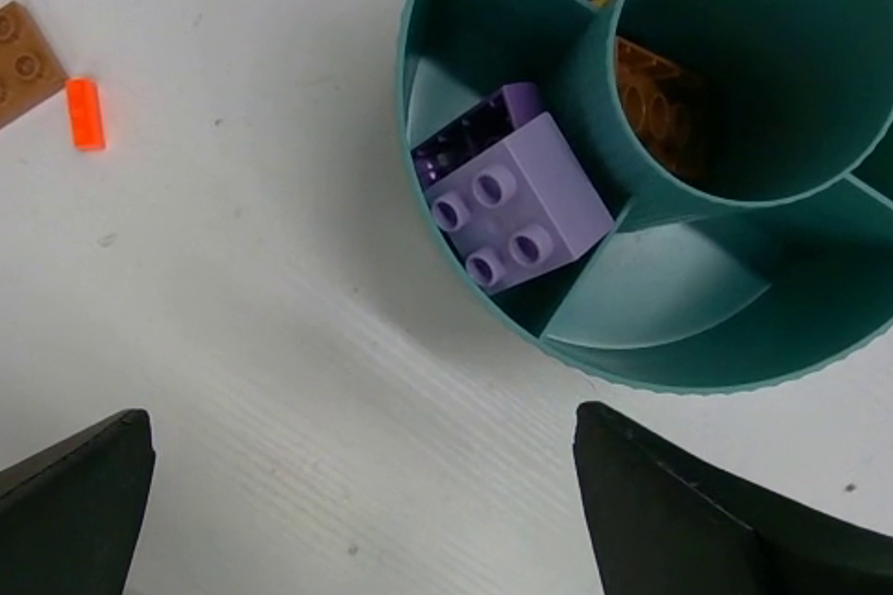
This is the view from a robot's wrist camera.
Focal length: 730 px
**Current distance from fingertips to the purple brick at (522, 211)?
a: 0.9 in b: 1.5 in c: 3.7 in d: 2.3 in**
d

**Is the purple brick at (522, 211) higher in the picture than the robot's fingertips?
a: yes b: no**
a

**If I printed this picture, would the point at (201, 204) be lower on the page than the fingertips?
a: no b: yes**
a

